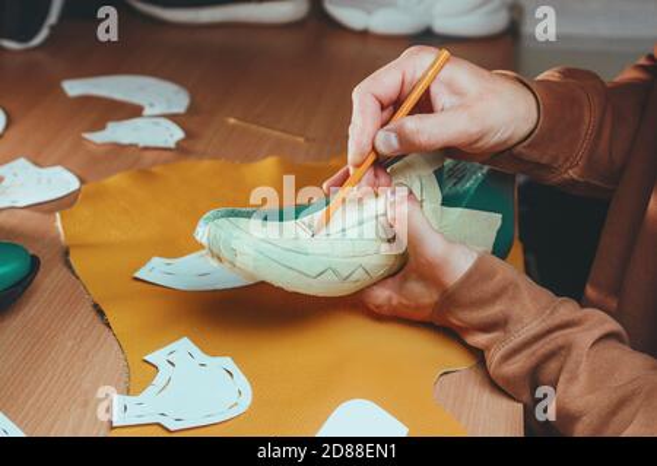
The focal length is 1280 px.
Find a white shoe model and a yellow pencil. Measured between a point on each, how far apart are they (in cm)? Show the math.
White shoe model: pixel (361, 230), depth ≈ 106.1 cm
Yellow pencil: pixel (373, 154), depth ≈ 111.7 cm
Gap in the image plane ≈ 6.7 cm
Depth gap = 111.7 - 106.1 = 5.6 cm
Straight-line distance = √(gap in the image plane² + depth gap²) = √(6.7² + 5.6²) = 8.7 cm
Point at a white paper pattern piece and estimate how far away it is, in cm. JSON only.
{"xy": [186, 390], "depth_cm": 100.0}
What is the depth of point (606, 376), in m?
1.011
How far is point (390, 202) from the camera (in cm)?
106.6
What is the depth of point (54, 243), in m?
1.179
